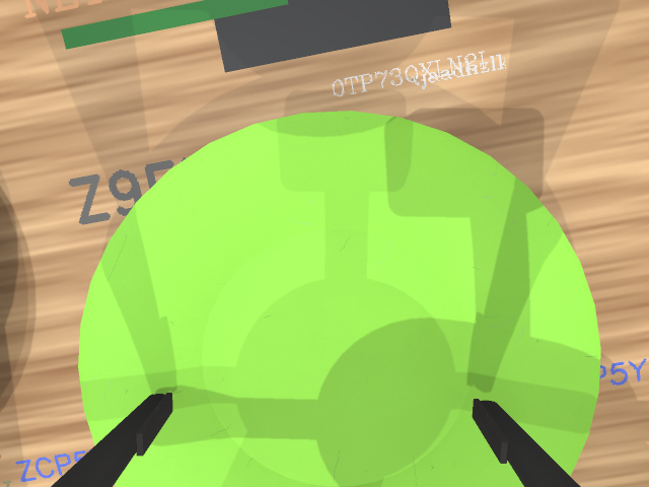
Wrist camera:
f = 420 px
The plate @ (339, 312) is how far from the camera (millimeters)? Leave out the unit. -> 160
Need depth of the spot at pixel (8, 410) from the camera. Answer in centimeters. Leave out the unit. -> 17.1
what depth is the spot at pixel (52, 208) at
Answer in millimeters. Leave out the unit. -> 160
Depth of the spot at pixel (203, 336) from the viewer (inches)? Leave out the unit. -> 6.4
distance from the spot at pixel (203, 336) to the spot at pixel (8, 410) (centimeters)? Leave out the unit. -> 8.8
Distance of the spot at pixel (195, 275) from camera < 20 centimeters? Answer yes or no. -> yes
